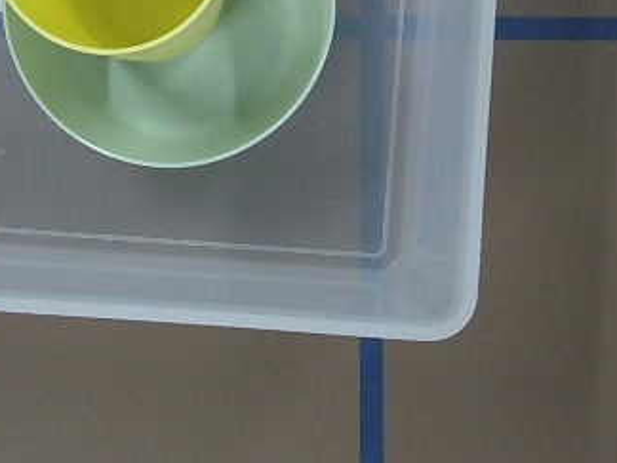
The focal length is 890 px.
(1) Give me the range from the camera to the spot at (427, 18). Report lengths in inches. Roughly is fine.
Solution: 14
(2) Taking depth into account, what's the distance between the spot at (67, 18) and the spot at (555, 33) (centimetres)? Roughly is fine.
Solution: 20
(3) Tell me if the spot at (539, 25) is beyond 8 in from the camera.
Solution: yes
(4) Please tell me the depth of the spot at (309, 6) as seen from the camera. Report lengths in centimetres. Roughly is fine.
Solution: 34
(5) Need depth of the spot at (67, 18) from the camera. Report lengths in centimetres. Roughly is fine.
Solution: 32
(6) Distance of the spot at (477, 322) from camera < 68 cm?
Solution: yes
